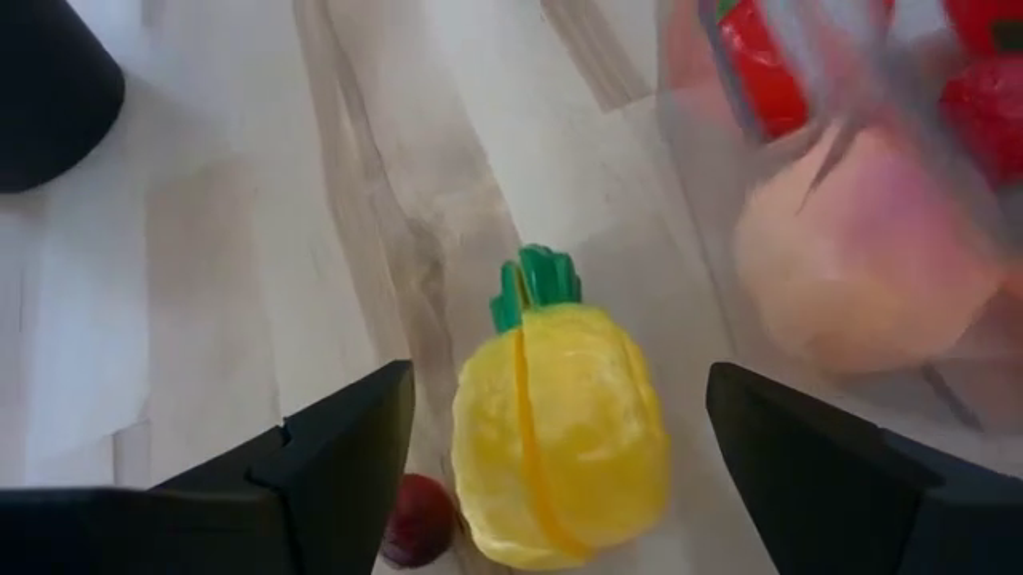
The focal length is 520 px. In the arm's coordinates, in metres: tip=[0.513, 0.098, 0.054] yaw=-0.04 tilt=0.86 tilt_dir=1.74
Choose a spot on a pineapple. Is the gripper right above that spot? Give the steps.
Pineapple: pixel (558, 435)
Spot straight below the gripper: (563, 382)
Offset right in the picture ≈ -0.001 m
Offset up in the picture ≈ -0.012 m
Picture right, in the arm's axes = (cos(yaw), sin(yaw)) = (cos(-0.04), sin(-0.04)) = (0.999, -0.040)
Picture up, in the arm's axes = (-sin(yaw), cos(yaw)) = (0.040, 0.999)
Move = offset right * picture right + offset up * picture up = -0.001 * (0.999, -0.040) + (-0.012) * (0.040, 0.999) = (-0.001, -0.012) m
Goal = tip + move = (0.513, 0.098) + (-0.001, -0.012) = (0.512, 0.086) m
Distance to move = sqrt((-0.001)^2 + (-0.012)^2) = 0.012 m
Lined up (within 0.02 m)? 0.012 < 0.02, so yes
